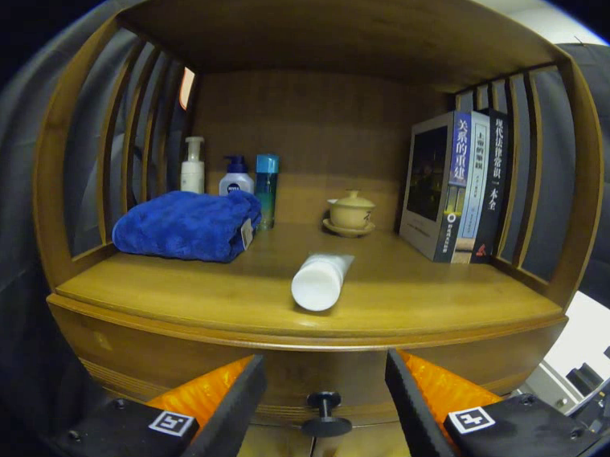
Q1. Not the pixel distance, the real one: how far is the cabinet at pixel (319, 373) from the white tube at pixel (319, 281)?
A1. The cabinet at pixel (319, 373) and the white tube at pixel (319, 281) sit about 82 mm from each other.

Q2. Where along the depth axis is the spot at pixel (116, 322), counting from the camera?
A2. The spot at pixel (116, 322) lies at roughly 162 mm from the camera.

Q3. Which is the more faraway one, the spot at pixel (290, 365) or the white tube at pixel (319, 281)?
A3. Between the spot at pixel (290, 365) and the white tube at pixel (319, 281), the greater distance from the camera belongs to the white tube at pixel (319, 281).

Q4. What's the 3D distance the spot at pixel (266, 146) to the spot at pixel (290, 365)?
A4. The real-world distance between the spot at pixel (266, 146) and the spot at pixel (290, 365) is approximately 459 mm.

